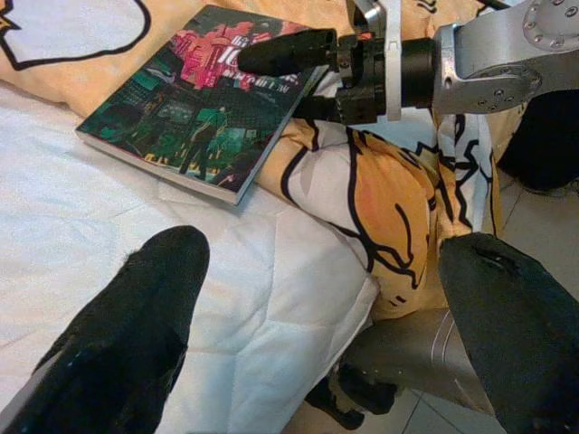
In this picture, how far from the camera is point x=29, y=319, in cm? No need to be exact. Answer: About 22 cm.
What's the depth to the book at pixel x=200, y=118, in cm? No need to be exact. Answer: It's about 29 cm away.
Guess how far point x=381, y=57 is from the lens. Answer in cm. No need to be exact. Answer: Point x=381, y=57 sits about 24 cm away.
